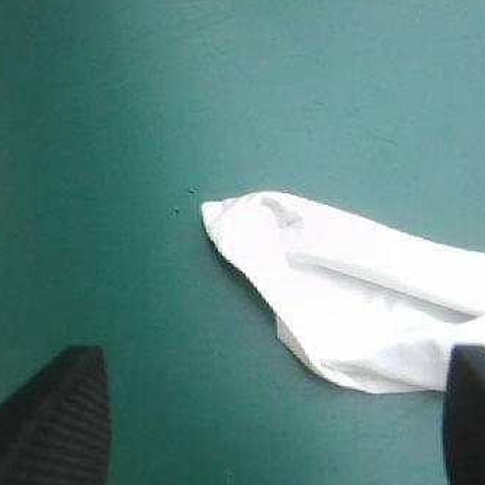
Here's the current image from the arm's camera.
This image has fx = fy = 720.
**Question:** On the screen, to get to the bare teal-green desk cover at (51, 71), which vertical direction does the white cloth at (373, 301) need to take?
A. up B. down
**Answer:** A. up

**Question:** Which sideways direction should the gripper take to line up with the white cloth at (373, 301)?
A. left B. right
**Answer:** B. right

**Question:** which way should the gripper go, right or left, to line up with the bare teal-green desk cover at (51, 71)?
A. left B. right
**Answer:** A. left

